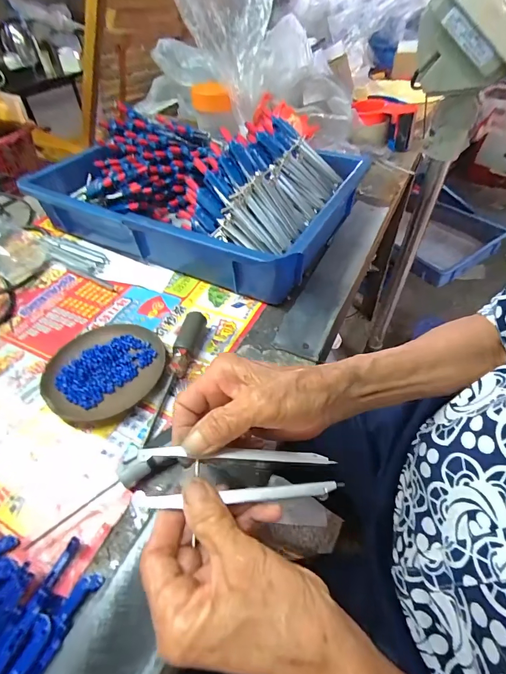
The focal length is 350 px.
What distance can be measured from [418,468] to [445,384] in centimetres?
6.9

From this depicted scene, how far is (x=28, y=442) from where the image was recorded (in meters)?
0.31

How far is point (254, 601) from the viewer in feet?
0.50

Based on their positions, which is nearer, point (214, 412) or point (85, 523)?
point (214, 412)

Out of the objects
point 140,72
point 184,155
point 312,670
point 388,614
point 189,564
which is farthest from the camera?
point 140,72

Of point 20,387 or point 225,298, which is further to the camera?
point 225,298

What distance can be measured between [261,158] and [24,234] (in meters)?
0.38

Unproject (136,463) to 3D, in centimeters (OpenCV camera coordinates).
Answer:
(-8.9, 9.8, 26.8)

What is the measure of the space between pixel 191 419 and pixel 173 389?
0.11 meters

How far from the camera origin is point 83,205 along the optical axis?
1.496ft

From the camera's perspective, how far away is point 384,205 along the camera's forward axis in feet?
1.86

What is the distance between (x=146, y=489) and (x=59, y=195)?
40.6 centimetres

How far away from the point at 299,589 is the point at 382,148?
774mm

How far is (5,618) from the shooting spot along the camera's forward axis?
213 millimetres

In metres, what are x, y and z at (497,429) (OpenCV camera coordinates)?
(0.143, 0.054, 0.203)

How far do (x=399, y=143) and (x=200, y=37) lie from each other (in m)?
0.42

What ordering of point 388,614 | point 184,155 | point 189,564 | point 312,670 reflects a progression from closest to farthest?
point 312,670, point 189,564, point 388,614, point 184,155

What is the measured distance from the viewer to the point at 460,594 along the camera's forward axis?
0.22 meters

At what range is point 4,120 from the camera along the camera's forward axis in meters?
0.86

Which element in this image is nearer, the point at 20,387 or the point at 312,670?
the point at 312,670

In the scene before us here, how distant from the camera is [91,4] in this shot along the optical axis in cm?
93.0

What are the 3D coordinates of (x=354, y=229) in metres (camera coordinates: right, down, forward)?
(0.150, -0.160, 0.516)

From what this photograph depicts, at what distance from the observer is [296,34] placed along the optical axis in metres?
0.65
